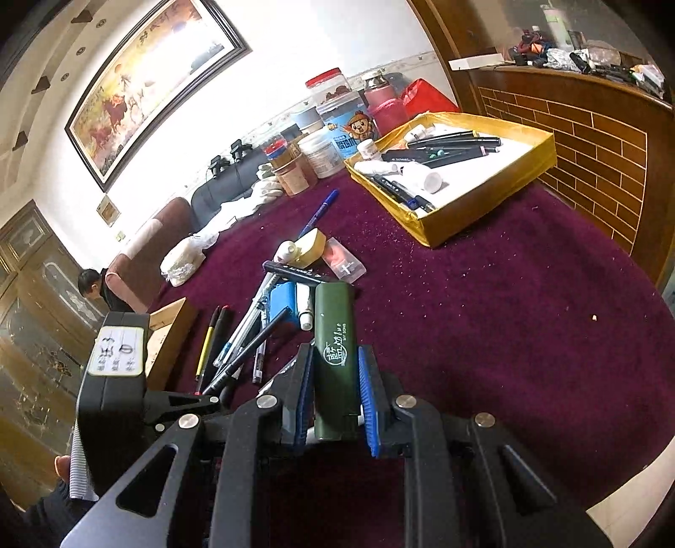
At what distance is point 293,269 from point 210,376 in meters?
0.170

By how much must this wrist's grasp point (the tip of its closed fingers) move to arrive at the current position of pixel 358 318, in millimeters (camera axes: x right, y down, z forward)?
(19, -4, 115)

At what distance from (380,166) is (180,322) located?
426mm

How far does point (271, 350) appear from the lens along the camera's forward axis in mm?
268

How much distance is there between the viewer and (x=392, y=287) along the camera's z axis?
0.250 meters

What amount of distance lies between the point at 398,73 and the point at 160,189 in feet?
6.888

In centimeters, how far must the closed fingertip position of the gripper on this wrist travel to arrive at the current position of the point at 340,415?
3.3

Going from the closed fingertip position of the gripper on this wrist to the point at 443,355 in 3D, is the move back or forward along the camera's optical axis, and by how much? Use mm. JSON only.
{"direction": "forward", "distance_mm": 47}

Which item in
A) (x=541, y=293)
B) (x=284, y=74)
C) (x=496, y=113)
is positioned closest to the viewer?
(x=541, y=293)

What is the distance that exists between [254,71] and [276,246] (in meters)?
1.687

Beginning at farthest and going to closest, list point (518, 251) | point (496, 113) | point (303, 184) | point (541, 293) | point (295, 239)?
point (496, 113)
point (303, 184)
point (295, 239)
point (518, 251)
point (541, 293)

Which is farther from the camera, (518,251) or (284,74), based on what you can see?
(284,74)

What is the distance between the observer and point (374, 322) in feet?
0.759

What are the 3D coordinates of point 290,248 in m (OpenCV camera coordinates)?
(-0.058, -0.044, 0.315)

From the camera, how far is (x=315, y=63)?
1.275 meters

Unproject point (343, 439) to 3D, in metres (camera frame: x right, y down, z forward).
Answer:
(0.003, 0.068, 0.099)

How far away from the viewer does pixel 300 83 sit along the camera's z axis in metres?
1.371

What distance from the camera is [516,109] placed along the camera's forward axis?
683 millimetres

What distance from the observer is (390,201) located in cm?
28.7

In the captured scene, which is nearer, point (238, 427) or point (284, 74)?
point (238, 427)

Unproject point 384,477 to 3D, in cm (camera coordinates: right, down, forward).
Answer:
(3.1, 12.6, 13.1)

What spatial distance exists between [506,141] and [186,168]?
7.153 feet

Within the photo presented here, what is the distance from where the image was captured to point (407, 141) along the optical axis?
447mm

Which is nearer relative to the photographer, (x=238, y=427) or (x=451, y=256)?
(x=238, y=427)

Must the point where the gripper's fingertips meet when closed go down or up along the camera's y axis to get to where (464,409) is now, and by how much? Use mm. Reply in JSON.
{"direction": "down", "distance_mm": 46}

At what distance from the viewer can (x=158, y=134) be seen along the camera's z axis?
4.803 ft

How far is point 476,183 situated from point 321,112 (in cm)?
38.1
